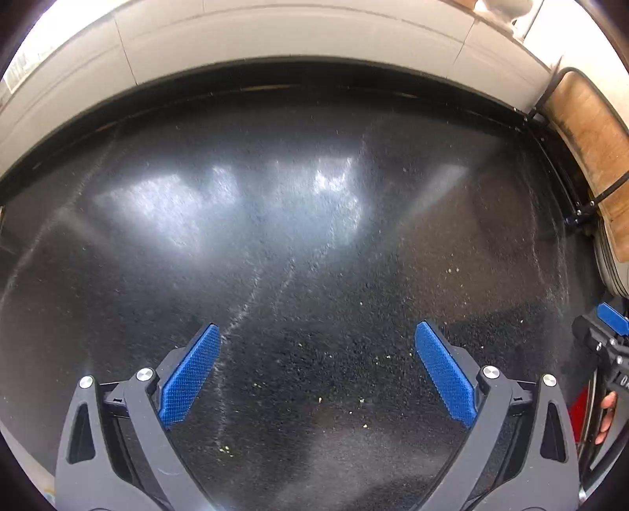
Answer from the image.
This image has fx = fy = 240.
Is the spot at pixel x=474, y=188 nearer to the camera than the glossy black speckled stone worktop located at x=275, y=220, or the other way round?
glossy black speckled stone worktop located at x=275, y=220
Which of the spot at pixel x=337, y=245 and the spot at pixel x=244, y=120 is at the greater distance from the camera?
spot at pixel x=244, y=120
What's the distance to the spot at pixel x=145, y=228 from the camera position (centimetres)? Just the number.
19.1
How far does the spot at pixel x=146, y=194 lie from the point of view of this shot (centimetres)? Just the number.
20.2
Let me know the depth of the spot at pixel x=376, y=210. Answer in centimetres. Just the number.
22.4
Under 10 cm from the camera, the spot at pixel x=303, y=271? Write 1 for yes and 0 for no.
0
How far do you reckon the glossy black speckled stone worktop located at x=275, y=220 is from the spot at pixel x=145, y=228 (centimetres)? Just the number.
13.1
